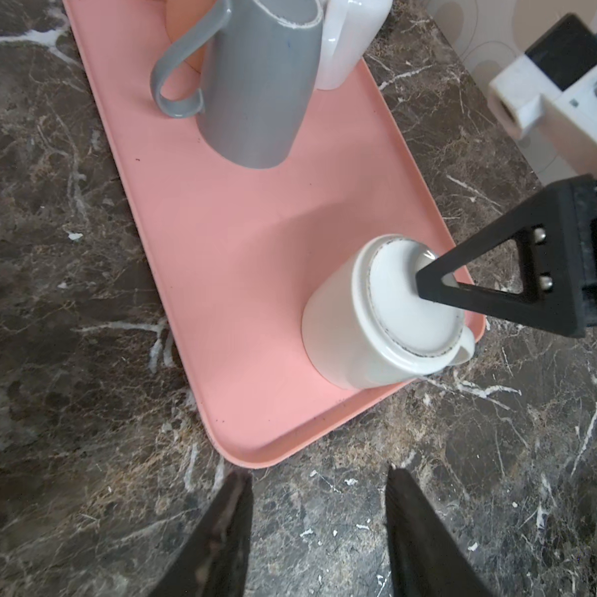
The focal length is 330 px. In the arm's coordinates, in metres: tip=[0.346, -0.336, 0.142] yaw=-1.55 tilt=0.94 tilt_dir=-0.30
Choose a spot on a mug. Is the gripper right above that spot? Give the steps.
Mug: at (383, 320)
Going straight down, the gripper lands at: (230, 472)
Error right in the picture ≈ 0.062 m
Error up in the picture ≈ 0.072 m
Picture right, in the arm's axes = (cos(yaw), sin(yaw)) = (cos(-1.55), sin(-1.55)) = (0.021, -1.000)
Picture up, in the arm's axes = (-sin(yaw), cos(yaw)) = (1.000, 0.021)
Move = error right × picture right + error up × picture up = 0.062 × (0.021, -1.000) + 0.072 × (1.000, 0.021) = (0.073, -0.060) m
New position = tip + move = (0.346, -0.336) + (0.073, -0.060) = (0.419, -0.396) m
Distance to move = √(0.073² + (-0.060)²) = 0.094 m
Lined up (within 0.02 m)? 0.094 ≥ 0.02, so no
